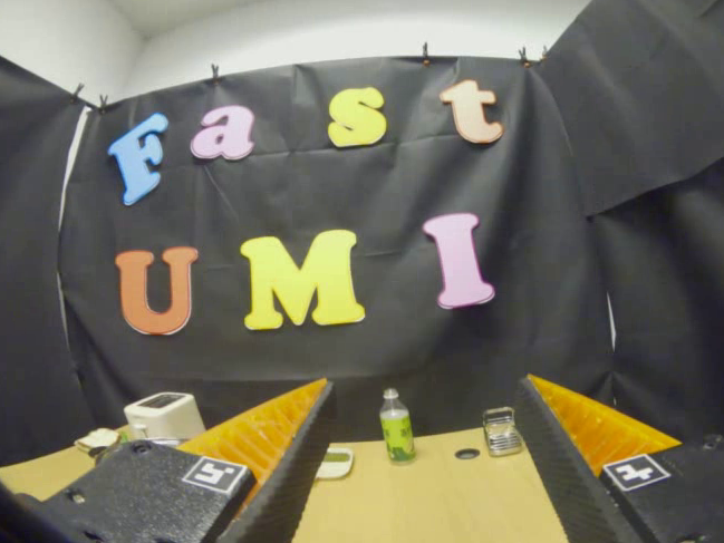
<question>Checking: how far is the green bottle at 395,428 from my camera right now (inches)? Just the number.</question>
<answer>26.2</answer>
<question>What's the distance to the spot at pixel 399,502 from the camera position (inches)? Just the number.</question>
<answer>20.4</answer>
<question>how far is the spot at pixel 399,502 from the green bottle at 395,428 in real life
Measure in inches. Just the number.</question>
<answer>7.2</answer>
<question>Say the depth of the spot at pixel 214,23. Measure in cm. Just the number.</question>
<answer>177.6</answer>
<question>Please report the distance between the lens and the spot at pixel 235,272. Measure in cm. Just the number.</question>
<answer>103.8</answer>
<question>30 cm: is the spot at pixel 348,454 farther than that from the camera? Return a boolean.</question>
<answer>true</answer>
